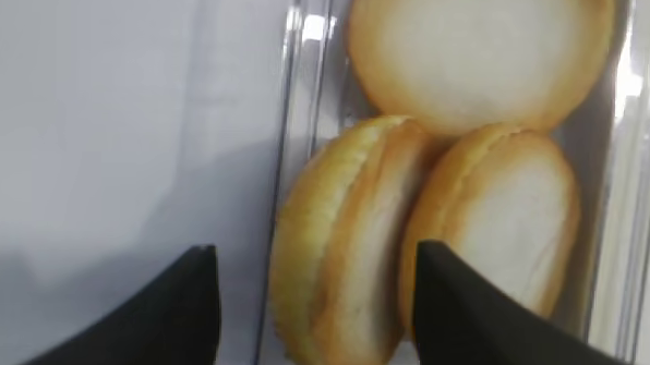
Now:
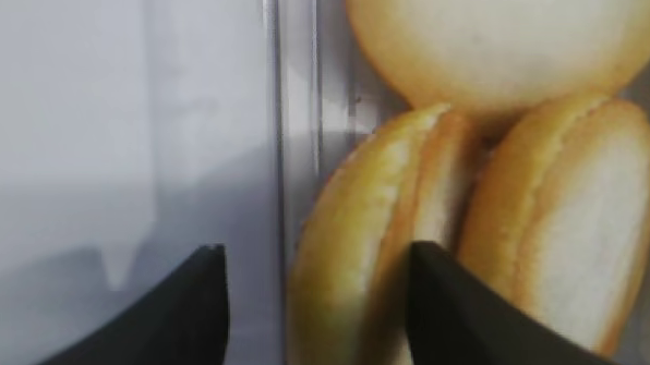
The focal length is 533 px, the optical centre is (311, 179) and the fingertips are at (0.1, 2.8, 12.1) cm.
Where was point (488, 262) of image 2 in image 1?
[424, 226]
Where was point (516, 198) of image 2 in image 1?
[450, 182]
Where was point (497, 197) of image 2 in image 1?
[438, 182]
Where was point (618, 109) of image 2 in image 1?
[537, 140]
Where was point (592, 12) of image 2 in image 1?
[526, 69]
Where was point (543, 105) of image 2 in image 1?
[481, 127]
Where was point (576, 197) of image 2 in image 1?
[498, 194]
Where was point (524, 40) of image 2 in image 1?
[474, 83]
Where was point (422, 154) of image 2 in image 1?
[389, 138]
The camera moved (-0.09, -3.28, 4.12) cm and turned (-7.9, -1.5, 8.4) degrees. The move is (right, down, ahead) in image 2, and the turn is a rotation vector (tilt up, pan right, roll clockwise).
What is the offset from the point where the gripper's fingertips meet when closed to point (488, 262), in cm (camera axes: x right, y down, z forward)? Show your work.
Match in image 1: (424, 226)
Lens distortion: small
Without the rotation = (424, 226) rotated by (7.9, 1.5, -8.4) degrees = (439, 135)
Disparity in y = 135 - 262 = -127 px
Pixels from centre = 135 - 179 = -44 px
Depth = (focal length * move down - pixels from centre * move ahead) / disparity = (533 * (-3.28) - (-44) * 4.12) / (-127) = (-1748.24 - (-181.28)) / (-127) = -1566.96 / (-127) = 12.3 cm
Right of the camera = (x - centre x) * depth / focal length = (488 - 311) * 12.3 / 533 = 4.1 cm
Down from the camera = (y - centre y) * depth / focal length = (262 - 179) * 12.3 / 533 = 1.9 cm
Offset = (right, down, depth) - fingertips = (4.1, 1.9, 12.3) - (0.1, 2.8, 12.1) = (4.0, -0.9, 0.2) cm
Between the fingers? maybe
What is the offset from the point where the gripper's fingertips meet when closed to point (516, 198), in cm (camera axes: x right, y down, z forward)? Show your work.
Match in image 1: (450, 182)
Lens distortion: small
Without the rotation = (450, 182) rotated by (7.9, 1.5, -8.4) degrees = (460, 86)
Disparity in y = 86 - 198 = -112 px
Pixels from centre = 86 - 179 = -93 px
Depth = (focal length * move down - pixels from centre * move ahead) / disparity = (533 * (-3.28) - (-93) * 4.12) / (-112) = (-1748.24 - (-383.16)) / (-112) = -1365.08 / (-112) = 12.2 cm
Right of the camera = (x - centre x) * depth / focal length = (516 - 311) * 12.2 / 533 = 4.7 cm
Down from the camera = (y - centre y) * depth / focal length = (198 - 179) * 12.2 / 533 = 0.4 cm
Offset = (right, down, depth) - fingertips = (4.7, 0.4, 12.2) - (0.1, 2.8, 12.1) = (4.6, -2.4, 0.1) cm
Between the fingers? no
